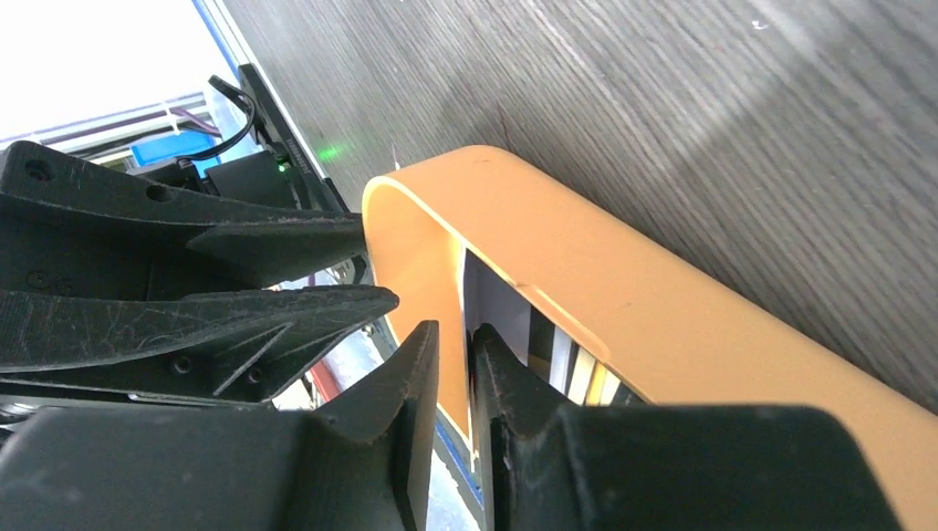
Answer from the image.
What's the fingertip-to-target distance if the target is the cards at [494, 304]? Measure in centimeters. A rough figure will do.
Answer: 2 cm
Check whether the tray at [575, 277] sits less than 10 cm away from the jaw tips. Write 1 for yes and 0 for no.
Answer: 1
